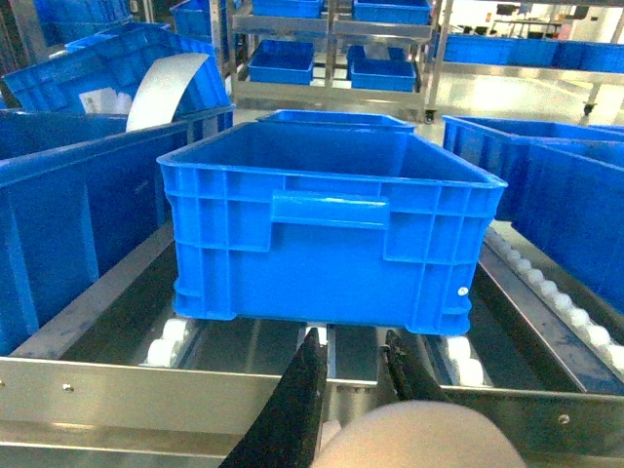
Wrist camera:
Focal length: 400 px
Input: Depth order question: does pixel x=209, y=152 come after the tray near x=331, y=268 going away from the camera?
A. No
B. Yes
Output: B
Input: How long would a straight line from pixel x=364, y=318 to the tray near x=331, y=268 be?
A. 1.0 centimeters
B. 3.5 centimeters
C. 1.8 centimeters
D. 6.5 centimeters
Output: D
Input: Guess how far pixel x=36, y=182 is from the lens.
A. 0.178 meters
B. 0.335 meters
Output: B
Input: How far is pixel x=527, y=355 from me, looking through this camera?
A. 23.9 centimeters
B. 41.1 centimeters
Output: B
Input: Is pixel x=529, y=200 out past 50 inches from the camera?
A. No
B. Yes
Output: A
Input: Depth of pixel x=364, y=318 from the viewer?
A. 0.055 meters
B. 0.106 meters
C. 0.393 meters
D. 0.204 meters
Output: C
